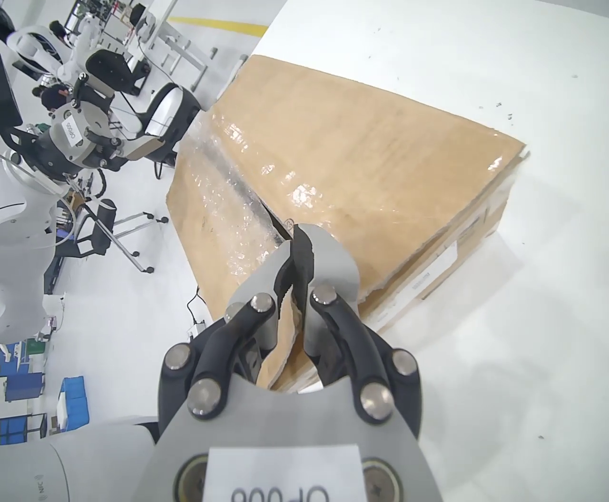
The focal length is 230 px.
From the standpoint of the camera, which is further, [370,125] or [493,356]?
[493,356]

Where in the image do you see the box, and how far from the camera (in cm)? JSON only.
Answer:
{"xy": [357, 157], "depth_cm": 15.1}

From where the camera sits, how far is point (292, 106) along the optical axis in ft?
0.658

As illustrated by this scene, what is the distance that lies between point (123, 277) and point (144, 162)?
54.29 inches

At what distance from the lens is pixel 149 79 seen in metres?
3.236

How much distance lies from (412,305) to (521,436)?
0.150 meters

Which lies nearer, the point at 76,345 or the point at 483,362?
the point at 483,362

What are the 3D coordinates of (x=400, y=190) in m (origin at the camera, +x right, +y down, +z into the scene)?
(0.060, -0.031, 0.129)

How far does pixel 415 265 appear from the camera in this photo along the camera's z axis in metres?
0.125

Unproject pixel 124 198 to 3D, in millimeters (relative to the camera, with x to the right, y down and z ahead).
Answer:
(-2160, -573, 2821)

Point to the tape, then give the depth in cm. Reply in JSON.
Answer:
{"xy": [223, 190], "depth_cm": 23.3}

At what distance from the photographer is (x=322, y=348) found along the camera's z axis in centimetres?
8.8

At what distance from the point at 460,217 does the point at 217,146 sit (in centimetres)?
24.8

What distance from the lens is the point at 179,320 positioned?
65.27 inches

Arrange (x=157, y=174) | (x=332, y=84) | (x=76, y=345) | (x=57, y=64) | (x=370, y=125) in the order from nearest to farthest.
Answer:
(x=370, y=125) → (x=332, y=84) → (x=57, y=64) → (x=157, y=174) → (x=76, y=345)

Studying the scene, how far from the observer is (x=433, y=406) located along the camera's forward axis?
23.0cm

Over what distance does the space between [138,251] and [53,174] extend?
242.2cm

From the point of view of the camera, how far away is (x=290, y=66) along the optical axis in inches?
8.58

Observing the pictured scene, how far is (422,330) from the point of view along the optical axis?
251mm
